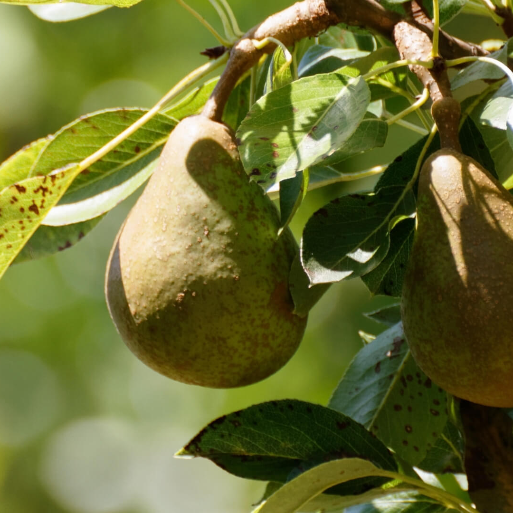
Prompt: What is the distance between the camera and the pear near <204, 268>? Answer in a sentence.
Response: That's 41 cm.

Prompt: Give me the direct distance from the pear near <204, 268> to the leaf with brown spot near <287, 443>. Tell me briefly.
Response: Roughly 7 cm in a straight line.

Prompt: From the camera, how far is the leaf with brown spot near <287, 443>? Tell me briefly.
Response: Somewhere near 43 cm.

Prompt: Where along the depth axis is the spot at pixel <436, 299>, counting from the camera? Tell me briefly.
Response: Maybe 38 cm.

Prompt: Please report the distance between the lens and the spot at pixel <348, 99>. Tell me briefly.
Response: Looks like 39 cm.

